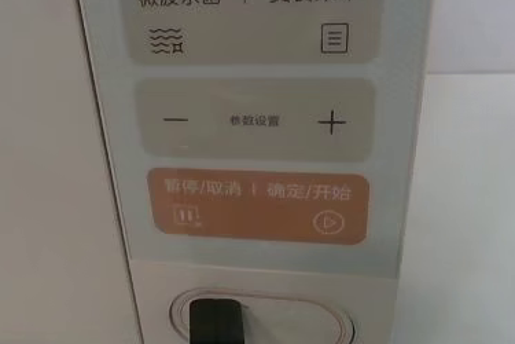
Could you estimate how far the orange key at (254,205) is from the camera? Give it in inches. About 5.7 in
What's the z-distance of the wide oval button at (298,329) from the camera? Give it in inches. About 6.5 in
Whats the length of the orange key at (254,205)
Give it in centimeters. About 5.8 cm
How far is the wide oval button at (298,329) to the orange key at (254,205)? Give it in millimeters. About 48 mm
